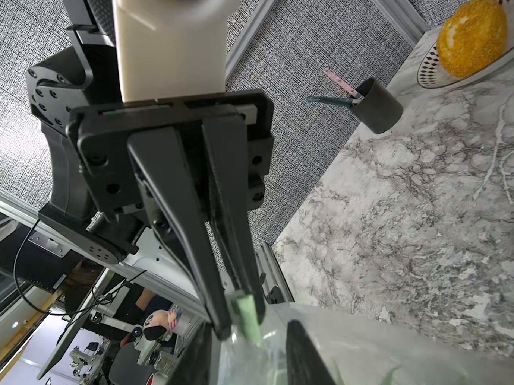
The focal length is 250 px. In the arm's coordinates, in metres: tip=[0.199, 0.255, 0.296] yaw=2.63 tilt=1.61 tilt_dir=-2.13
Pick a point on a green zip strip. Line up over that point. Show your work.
Green zip strip: pixel (246, 312)
Where the gripper would land: (252, 338)
Error right in the picture ≈ 0.008 m (measured parallel to the ground, though from here the point appears left of the landing spot)
Error up in the picture ≈ 0.001 m
Picture right, in the arm's axes = (cos(yaw), sin(yaw)) = (cos(2.63), sin(2.63)) = (-0.872, 0.490)
Picture up, in the arm's axes = (-sin(yaw), cos(yaw)) = (-0.490, -0.872)
Move = error right × picture right + error up × picture up = 0.008 × (-0.872, 0.490) + 0.001 × (-0.490, -0.872) = (-0.007, 0.003) m
Target = tip + move = (0.199, 0.255) + (-0.007, 0.003) = (0.192, 0.258) m
Distance to move = √((-0.007)² + 0.003²) = 0.008 m
Lined up to begin with (within 0.02 m)? 0.008 < 0.02, so yes
